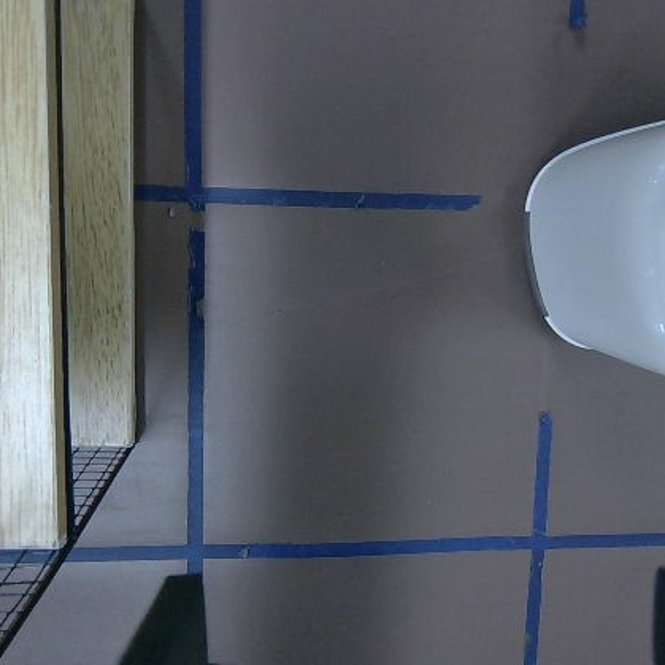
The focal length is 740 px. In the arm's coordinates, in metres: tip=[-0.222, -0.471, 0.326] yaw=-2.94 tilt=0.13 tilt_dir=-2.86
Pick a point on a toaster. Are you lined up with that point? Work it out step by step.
Toaster: at (646, 281)
Spot straight below the gripper: (324, 362)
Offset right in the picture ≈ 0.140 m
Offset up in the picture ≈ 0.056 m
Picture right, in the arm's axes = (cos(yaw), sin(yaw)) = (cos(-2.94), sin(-2.94)) = (-0.980, -0.200)
Picture up, in the arm's axes = (-sin(yaw), cos(yaw)) = (0.200, -0.980)
Move = offset right × picture right + offset up × picture up = 0.140 × (-0.980, -0.200) + 0.056 × (0.200, -0.980) = (-0.126, -0.083) m
New position = tip + move = (-0.222, -0.471) + (-0.126, -0.083) = (-0.348, -0.554) m
Distance to move = √((-0.126)² + (-0.083)²) = 0.151 m
Lined up (within 0.02 m)? 0.151 ≥ 0.02, so no
